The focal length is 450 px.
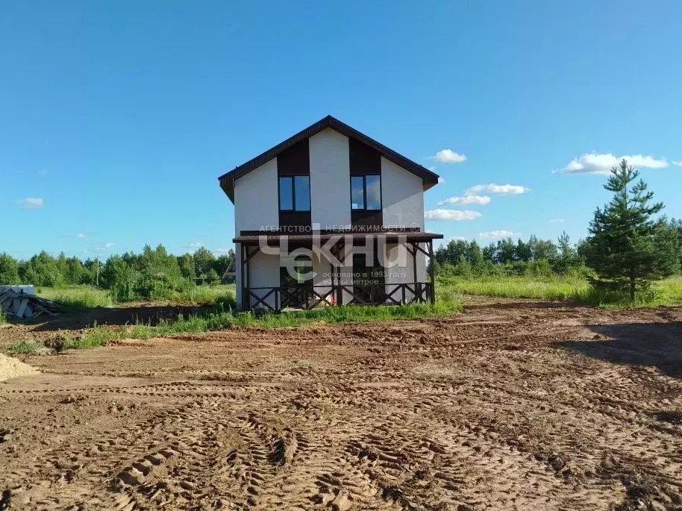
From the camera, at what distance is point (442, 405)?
20.4 ft

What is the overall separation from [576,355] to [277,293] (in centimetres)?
1081

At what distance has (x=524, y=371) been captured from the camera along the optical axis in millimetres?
8024

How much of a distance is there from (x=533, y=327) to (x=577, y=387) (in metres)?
6.44

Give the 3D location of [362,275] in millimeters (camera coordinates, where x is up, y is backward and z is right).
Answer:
(-823, -18052, 854)

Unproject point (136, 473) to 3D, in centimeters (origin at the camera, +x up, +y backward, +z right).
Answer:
(-205, -419, -192)

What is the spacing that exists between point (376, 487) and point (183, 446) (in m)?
2.25

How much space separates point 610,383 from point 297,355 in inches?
236

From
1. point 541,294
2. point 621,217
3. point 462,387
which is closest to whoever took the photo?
point 462,387

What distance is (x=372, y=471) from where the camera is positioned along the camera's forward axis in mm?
4228

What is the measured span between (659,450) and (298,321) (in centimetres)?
1129

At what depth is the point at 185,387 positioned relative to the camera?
292 inches

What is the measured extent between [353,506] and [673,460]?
125 inches

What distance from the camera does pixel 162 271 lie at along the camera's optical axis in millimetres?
32331

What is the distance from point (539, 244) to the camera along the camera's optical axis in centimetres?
7199

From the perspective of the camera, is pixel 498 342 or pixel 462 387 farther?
pixel 498 342

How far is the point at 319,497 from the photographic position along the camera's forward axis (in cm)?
377

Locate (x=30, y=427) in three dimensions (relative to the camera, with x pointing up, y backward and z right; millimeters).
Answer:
(-2159, -5604, -3896)

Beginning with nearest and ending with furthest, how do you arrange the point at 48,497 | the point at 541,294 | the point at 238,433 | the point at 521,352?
the point at 48,497 → the point at 238,433 → the point at 521,352 → the point at 541,294

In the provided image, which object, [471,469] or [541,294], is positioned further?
[541,294]

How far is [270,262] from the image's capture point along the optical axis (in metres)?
17.4

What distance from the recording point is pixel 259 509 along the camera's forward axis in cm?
359

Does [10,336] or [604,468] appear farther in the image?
[10,336]
